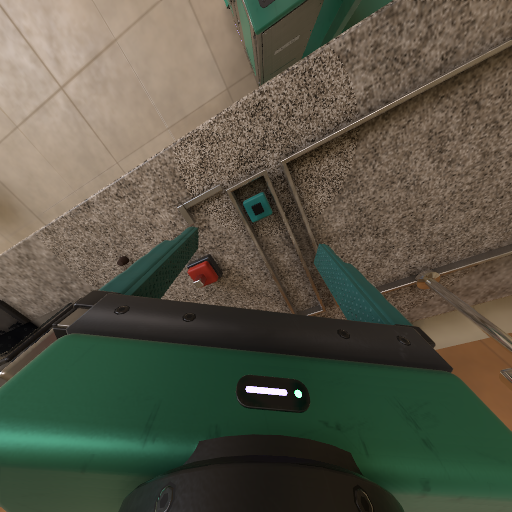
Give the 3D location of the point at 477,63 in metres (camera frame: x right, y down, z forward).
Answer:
(0.444, -0.385, 0.382)

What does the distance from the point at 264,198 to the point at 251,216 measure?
2.37 inches

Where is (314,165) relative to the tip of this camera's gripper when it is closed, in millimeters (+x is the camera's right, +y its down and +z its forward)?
(152, -228, 297)

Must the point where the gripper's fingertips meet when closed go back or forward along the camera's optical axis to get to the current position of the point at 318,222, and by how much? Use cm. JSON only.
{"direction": "forward", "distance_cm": 37.1}

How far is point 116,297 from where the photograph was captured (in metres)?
0.074

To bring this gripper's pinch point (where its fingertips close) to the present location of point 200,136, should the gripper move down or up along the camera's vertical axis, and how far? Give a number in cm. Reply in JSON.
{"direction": "up", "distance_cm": 29.1}

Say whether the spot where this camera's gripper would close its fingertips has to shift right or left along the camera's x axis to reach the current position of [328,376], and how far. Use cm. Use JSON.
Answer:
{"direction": "right", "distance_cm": 1.9}

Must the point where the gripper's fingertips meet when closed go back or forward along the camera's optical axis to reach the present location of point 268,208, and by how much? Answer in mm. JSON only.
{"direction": "forward", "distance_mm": 311}

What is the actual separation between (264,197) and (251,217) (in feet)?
0.213

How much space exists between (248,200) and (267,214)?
0.209 feet

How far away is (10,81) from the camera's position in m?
1.150

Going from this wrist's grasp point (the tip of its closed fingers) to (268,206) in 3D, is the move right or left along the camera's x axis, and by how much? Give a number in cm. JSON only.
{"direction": "right", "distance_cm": 3.1}

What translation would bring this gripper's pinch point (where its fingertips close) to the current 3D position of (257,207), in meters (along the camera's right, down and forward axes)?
(0.002, -0.119, 0.303)

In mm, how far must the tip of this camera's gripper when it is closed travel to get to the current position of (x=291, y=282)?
508

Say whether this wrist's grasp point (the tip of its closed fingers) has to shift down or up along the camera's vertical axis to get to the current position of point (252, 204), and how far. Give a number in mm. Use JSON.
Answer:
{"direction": "up", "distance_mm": 128}

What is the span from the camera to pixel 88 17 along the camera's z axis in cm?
101.2

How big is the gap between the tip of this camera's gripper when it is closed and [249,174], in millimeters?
378

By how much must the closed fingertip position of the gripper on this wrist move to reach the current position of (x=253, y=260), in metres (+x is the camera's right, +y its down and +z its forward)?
(-0.011, 0.026, 0.442)

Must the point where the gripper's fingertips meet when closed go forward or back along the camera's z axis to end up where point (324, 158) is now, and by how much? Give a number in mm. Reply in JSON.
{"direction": "forward", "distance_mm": 288}

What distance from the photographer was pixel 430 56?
0.400m
